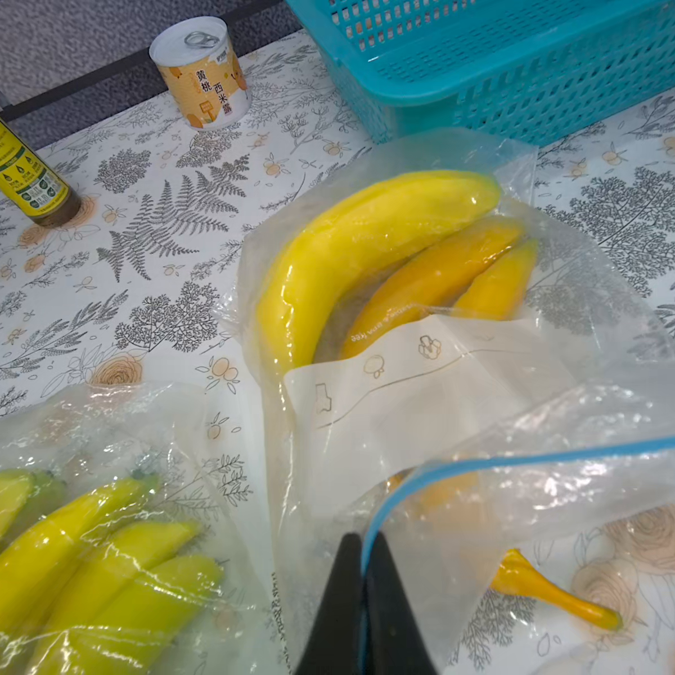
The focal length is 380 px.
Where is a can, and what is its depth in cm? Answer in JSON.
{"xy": [192, 52], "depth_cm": 34.1}
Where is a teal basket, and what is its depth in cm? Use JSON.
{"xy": [518, 68], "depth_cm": 21.5}
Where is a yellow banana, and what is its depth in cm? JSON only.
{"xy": [439, 273], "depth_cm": 19.9}
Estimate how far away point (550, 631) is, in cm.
17.1
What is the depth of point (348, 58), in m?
0.218
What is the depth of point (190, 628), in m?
0.185
